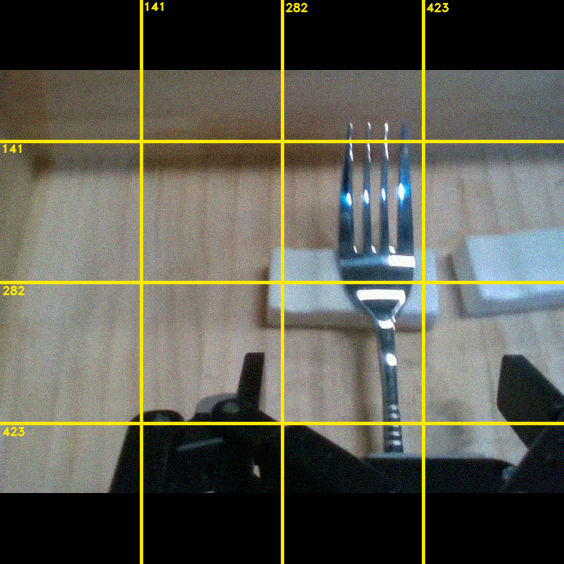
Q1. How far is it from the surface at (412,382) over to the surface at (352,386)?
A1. ~2.5 cm

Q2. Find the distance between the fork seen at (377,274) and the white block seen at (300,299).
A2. ~3.4 cm

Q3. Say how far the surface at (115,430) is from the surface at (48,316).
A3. ~6.4 cm

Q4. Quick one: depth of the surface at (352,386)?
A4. ~22.6 cm

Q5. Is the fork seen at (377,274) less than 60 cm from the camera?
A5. yes

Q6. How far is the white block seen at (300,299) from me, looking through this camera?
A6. ~22.7 cm

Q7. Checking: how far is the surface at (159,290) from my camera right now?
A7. ~25.0 cm

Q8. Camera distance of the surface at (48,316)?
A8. ~24.6 cm

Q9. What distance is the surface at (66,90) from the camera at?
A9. ~23.7 cm

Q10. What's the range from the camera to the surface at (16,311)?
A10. ~24.8 cm

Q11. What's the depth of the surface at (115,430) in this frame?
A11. ~22.3 cm

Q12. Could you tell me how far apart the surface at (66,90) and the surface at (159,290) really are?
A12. ~9.7 cm

